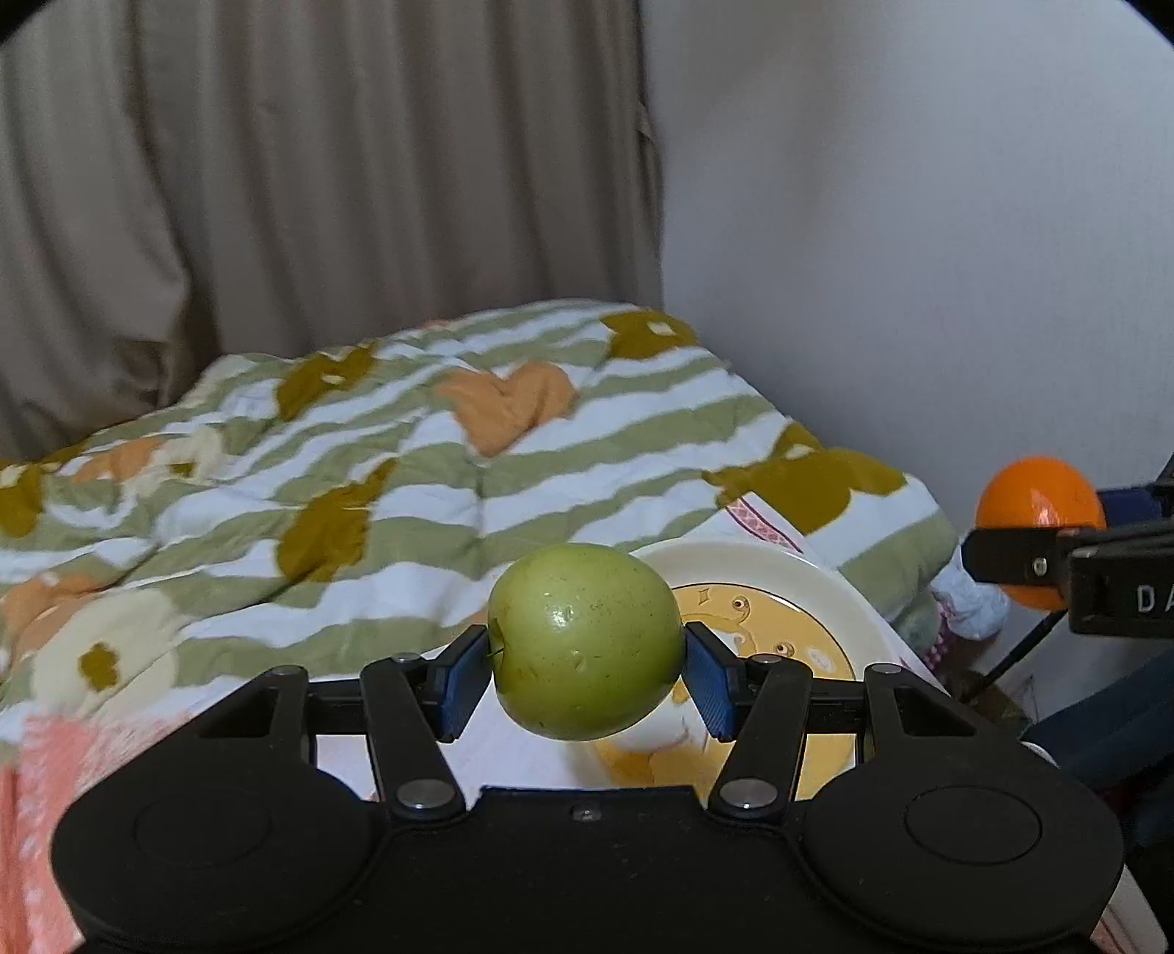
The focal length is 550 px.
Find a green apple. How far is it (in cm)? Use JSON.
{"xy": [585, 624], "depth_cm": 12.3}
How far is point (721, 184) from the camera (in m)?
0.943
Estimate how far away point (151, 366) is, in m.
0.925
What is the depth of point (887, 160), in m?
0.590
